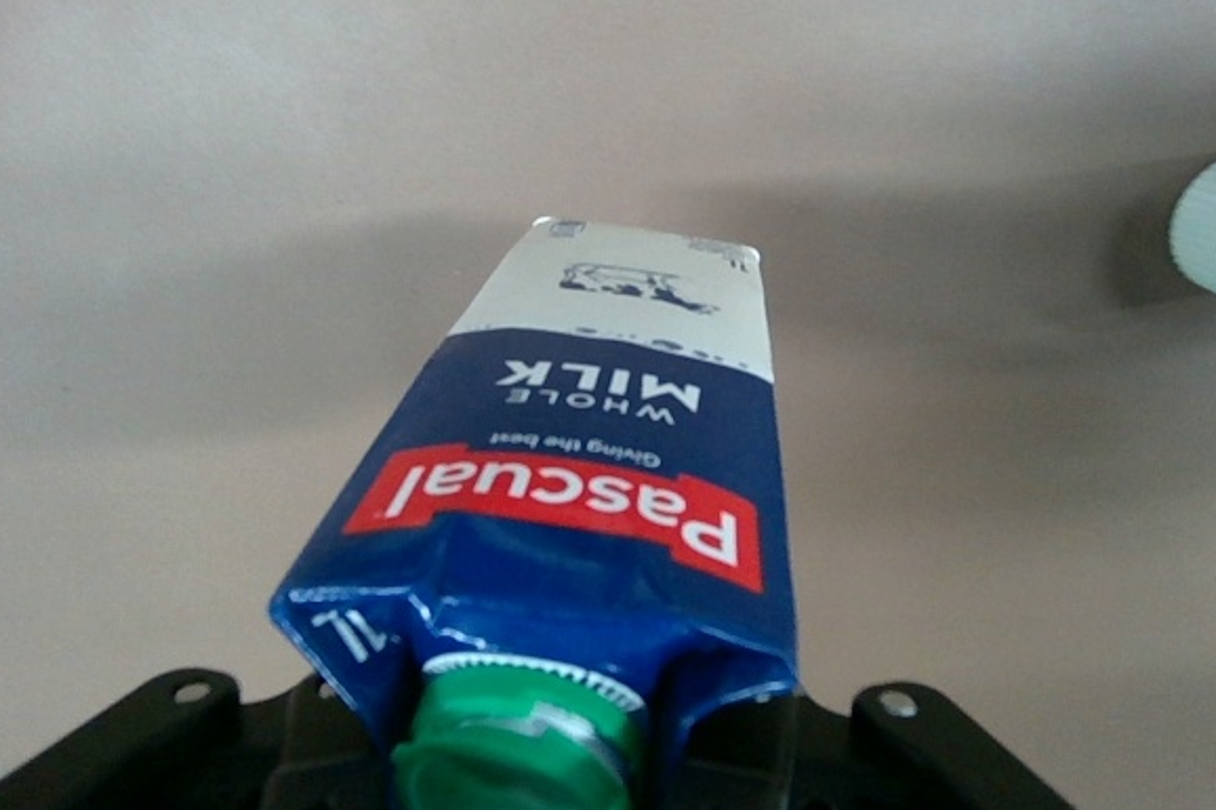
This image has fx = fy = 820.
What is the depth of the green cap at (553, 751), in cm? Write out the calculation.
True span ~ 2.9 cm
Edges: (396, 751), (640, 751)
Span in pixels = 640 - 396 = 244 px
Depth = focal length * true span / span in pixels = 820 * 2.9 / 244 = 9.7 cm
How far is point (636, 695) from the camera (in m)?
0.10
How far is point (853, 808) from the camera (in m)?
0.10
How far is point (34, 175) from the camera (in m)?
0.43
